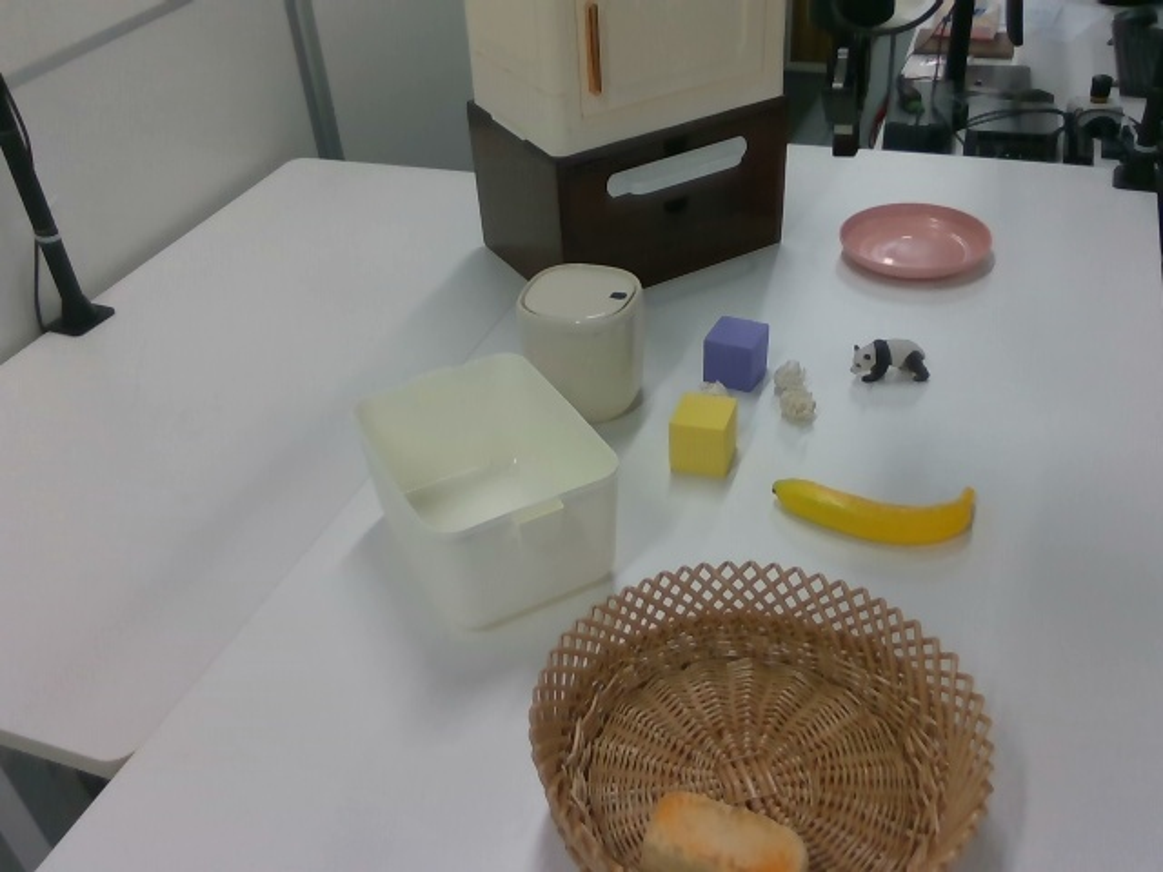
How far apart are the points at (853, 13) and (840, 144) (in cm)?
13.1
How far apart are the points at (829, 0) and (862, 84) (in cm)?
8.6
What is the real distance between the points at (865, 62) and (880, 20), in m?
0.041
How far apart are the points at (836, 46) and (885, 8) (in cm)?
4.9
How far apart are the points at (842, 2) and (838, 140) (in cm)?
13.7
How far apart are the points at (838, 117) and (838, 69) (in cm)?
5.3
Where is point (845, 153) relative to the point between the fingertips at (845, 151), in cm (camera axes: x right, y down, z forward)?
-0.2, 0.3, -0.7
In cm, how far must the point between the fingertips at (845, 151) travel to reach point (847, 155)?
0.8
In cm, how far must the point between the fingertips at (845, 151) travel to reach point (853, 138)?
2.0
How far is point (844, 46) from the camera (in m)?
0.952
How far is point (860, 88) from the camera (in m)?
0.991
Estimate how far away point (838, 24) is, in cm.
94.3
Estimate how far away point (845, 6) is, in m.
0.931
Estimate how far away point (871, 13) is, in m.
0.934
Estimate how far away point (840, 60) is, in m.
0.958
